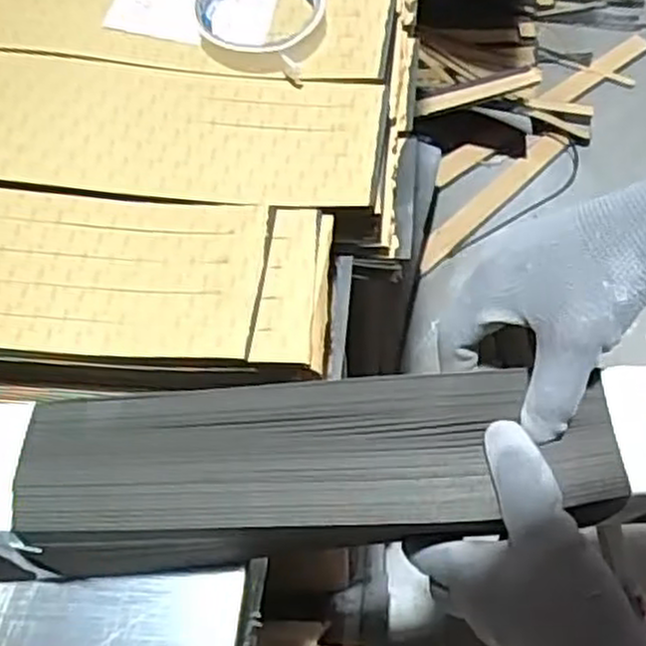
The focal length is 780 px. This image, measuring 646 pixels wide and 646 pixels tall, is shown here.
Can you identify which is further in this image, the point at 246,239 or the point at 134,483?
the point at 246,239

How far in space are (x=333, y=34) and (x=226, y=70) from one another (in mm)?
76

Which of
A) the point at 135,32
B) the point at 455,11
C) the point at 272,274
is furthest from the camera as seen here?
the point at 455,11

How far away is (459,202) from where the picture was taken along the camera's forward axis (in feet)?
4.983

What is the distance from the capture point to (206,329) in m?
0.428

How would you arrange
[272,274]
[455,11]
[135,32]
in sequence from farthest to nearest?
[455,11] > [135,32] > [272,274]

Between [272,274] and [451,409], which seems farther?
[272,274]

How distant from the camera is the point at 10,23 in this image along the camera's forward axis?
0.532 meters

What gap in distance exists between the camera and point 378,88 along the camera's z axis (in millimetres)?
497

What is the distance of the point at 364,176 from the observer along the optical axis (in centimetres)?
46.2

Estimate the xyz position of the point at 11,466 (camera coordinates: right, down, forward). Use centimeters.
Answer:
(-13.6, 6.4, 37.7)

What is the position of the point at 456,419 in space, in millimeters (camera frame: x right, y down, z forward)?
(65, 46, 369)

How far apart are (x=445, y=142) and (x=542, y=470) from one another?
122.4 centimetres

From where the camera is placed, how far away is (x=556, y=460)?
35.6 centimetres

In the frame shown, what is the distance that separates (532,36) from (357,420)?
1.424 metres

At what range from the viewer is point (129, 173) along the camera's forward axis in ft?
1.588

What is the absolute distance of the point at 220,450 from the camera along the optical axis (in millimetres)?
373

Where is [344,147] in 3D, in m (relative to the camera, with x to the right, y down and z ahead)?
(0.015, -0.108, 0.482)

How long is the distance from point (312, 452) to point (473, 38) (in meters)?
1.347

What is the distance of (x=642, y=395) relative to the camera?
36.5 centimetres

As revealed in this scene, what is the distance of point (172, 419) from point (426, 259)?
1.096 m

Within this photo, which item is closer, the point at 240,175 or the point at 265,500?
the point at 265,500

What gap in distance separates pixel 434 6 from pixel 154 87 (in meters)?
1.119
